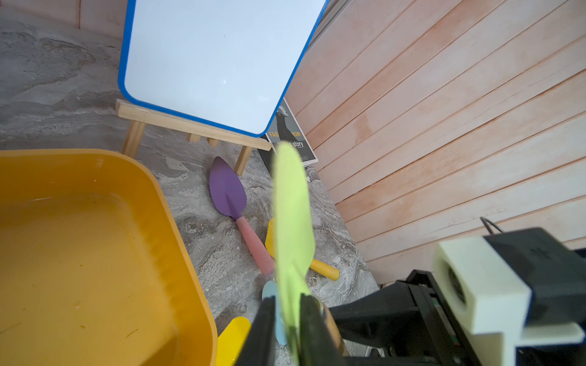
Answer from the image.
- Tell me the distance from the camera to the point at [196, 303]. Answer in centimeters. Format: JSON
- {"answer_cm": 21.3}
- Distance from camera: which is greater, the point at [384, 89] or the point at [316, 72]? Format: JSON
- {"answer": "point at [316, 72]"}
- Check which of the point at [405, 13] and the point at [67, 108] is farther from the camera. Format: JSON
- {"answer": "point at [405, 13]"}
